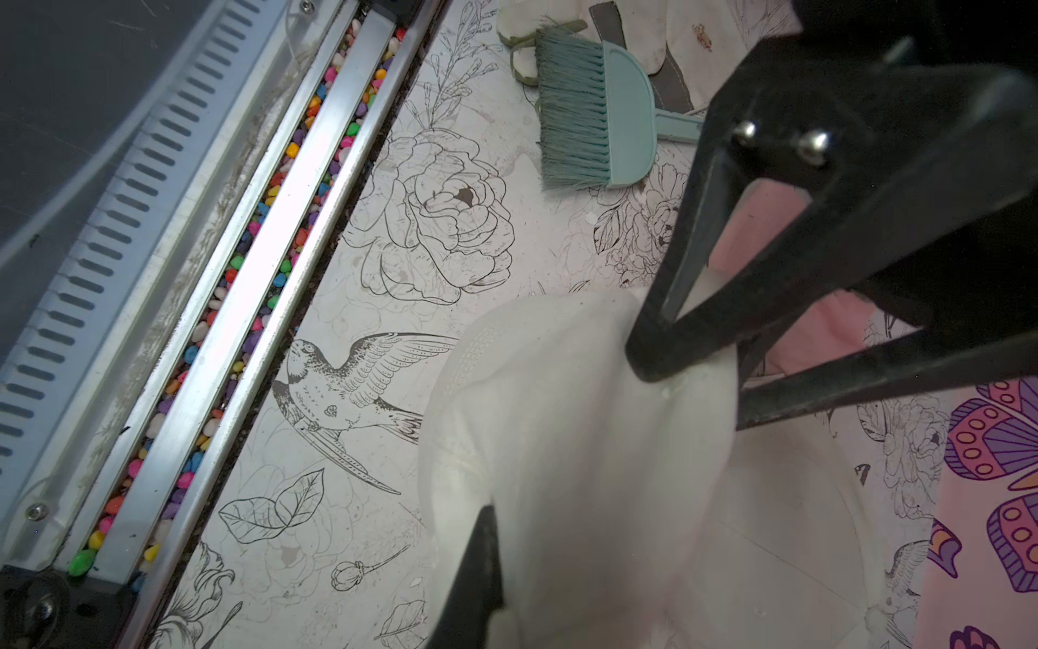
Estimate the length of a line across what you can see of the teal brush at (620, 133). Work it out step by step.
Real size: about 12.0 cm
Edges: (616, 46), (623, 186)
Size in the image = sqrt((623 - 616)^2 + (186 - 46)^2) = 140 px
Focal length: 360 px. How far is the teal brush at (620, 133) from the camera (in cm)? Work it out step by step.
Depth = focal length * real size / size in the image = 360 * 12.0 / 140 = 30.9 cm
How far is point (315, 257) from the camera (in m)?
0.269
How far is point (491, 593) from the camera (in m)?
0.066
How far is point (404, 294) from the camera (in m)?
0.284
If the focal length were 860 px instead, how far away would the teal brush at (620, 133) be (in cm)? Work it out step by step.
Depth = focal length * real size / size in the image = 860 * 12.0 / 140 = 73.7 cm
